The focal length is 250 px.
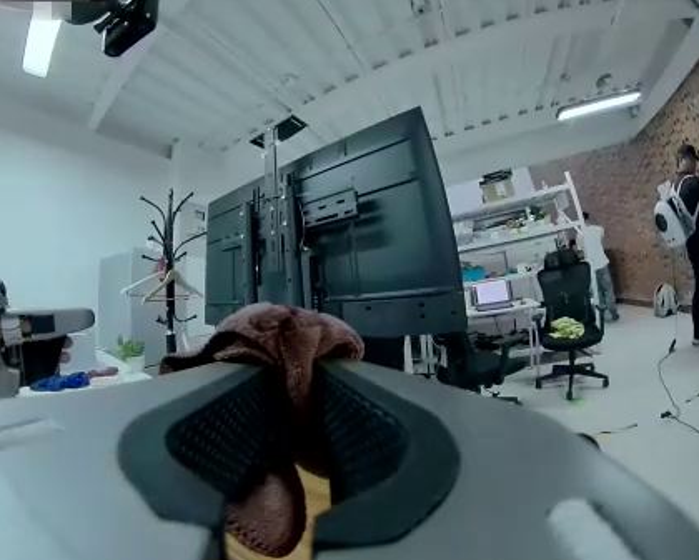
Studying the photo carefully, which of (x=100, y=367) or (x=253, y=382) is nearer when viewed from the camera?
(x=253, y=382)

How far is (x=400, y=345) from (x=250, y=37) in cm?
241.1

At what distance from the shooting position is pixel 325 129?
2.44 meters

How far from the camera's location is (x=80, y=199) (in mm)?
1290

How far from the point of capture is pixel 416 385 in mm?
88

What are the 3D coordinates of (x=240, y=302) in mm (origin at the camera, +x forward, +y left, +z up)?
(1026, 468, -110)

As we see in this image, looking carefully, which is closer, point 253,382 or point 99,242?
point 253,382

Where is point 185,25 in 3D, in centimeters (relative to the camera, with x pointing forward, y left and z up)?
(88.0, 100.5, 165.2)

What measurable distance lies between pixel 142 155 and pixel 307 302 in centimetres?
256.8

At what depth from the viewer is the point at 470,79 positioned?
1872mm

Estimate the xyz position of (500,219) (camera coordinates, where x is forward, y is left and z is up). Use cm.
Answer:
(273.8, -177.2, 63.9)

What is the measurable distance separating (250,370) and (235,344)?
0.56 inches

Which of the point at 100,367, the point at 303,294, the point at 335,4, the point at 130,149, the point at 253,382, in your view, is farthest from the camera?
the point at 130,149

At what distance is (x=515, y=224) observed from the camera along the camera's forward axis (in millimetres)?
2649

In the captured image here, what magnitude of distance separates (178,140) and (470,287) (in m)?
3.71

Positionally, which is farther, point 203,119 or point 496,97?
point 496,97

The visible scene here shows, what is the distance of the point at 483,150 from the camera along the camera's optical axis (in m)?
2.86

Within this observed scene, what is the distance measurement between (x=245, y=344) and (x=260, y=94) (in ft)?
8.16

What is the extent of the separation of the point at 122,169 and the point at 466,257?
13.496 ft

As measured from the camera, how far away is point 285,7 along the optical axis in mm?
996

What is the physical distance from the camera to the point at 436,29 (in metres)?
1.33

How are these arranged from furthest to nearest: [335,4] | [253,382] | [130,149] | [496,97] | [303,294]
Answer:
[496,97], [130,149], [335,4], [303,294], [253,382]

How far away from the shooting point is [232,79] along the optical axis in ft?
4.93
